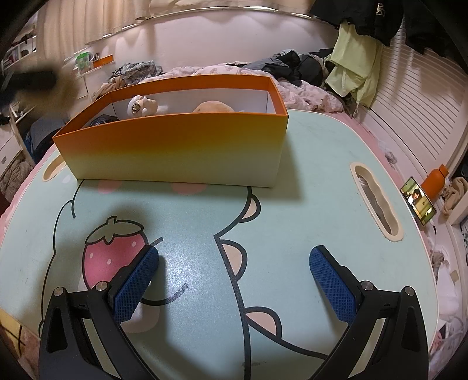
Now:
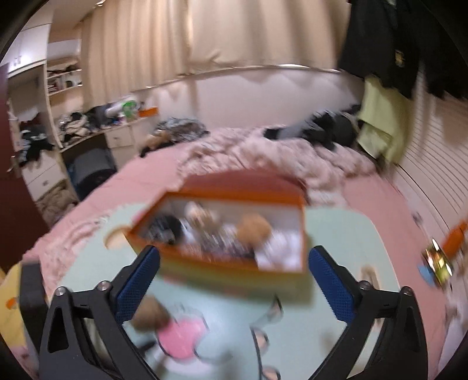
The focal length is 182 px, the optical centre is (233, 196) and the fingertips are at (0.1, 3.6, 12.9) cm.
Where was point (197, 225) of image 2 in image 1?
[138, 110]
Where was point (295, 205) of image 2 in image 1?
[263, 87]
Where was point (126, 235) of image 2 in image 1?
[56, 139]
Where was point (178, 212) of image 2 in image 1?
[121, 113]
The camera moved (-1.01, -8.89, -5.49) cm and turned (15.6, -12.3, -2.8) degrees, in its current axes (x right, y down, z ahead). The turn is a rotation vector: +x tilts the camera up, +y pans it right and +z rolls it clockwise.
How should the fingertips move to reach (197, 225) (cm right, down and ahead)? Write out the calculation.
In image 1: (138, 110)
Lens distortion: too large to triangulate
Estimated depth ~ 29.8 cm
Right of the camera ~ -5.9 cm
Down from the camera ~ 4.9 cm
From the fingertips = (right, down, depth) - fingertips = (-5.9, 4.9, 29.8) - (0.1, 3.6, 12.9) = (-6.0, 1.3, 16.9) cm
Is that point where the fingertips would close? no
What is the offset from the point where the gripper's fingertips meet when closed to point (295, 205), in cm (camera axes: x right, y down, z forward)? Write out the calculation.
In image 1: (263, 87)
Lens distortion: too large to triangulate
Estimated depth ~ 26.1 cm
Right of the camera ~ 9.3 cm
Down from the camera ~ 1.4 cm
From the fingertips = (right, down, depth) - fingertips = (9.3, 1.4, 26.1) - (0.1, 3.6, 12.9) = (9.2, -2.2, 13.2) cm
Is that point where the fingertips would close? no
